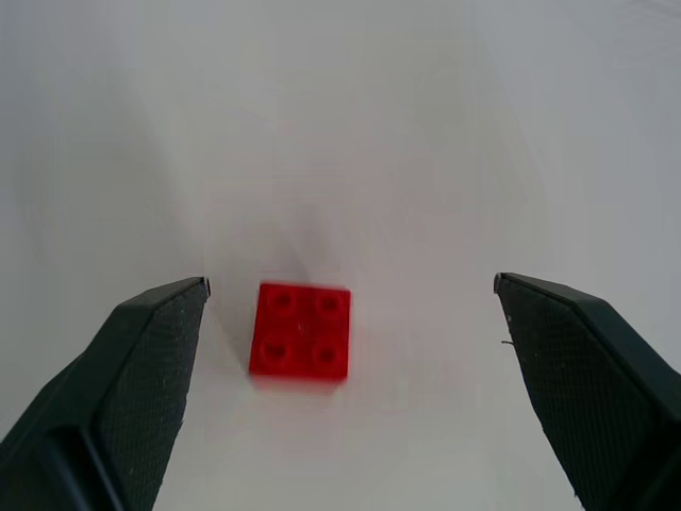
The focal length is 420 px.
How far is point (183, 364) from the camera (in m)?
0.087
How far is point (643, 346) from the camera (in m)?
0.065
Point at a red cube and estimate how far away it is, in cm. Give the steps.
Location: (301, 330)
Edges: (254, 328), (349, 337)
Size in the image = √((349 - 254)² + (337 - 328)²) = 95 px
Real size ≈ 3.1 cm
Depth = focal length × real size / size in the image = 420 × 3.1 / 95 = 13.7 cm
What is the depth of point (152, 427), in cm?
7.0
